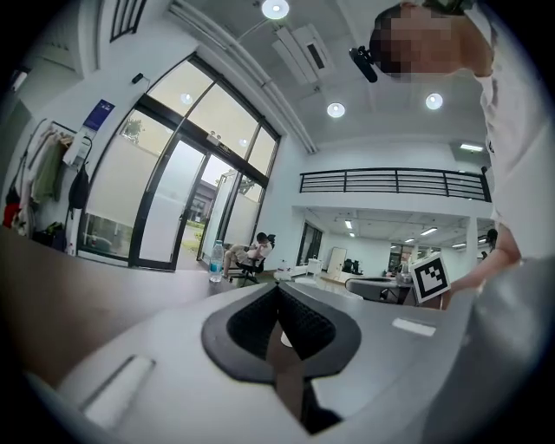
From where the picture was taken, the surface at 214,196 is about 9.7ft away.
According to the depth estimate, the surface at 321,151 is 14.6ft from the camera.
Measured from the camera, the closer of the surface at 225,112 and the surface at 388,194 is the surface at 225,112.
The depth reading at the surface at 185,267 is 7.9ft.
